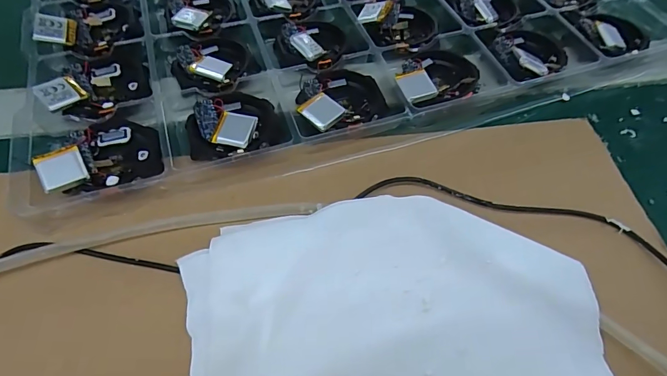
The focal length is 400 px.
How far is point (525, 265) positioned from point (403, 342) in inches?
2.79

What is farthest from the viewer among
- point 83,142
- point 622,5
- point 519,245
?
point 622,5

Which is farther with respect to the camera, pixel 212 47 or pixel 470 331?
pixel 212 47

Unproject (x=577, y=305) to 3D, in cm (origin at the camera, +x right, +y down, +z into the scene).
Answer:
(11.4, 5.4, 18.4)

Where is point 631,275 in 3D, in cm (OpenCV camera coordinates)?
(15.3, 4.5, 20.4)

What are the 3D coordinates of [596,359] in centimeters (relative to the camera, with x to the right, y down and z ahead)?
(11.7, 7.7, 17.7)

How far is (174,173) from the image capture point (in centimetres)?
21.0

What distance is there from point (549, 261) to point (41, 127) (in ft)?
0.953

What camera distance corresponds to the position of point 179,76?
263mm

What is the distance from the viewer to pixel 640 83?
0.921 ft

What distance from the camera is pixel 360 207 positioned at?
205 mm

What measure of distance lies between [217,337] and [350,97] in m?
0.164

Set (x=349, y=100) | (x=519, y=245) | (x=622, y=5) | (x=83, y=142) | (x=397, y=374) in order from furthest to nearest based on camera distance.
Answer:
(x=622, y=5)
(x=349, y=100)
(x=83, y=142)
(x=519, y=245)
(x=397, y=374)

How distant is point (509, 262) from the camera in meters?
0.194

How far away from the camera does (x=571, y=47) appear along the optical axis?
289 millimetres

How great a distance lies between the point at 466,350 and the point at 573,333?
0.049m

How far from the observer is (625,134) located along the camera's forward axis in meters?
0.259

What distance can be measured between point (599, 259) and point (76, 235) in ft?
0.900

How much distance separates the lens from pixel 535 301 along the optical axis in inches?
7.28

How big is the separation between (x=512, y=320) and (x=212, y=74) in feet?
0.714

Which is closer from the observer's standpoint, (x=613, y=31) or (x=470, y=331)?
(x=470, y=331)

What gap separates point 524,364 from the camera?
6.84 inches

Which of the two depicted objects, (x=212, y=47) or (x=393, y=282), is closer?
(x=393, y=282)
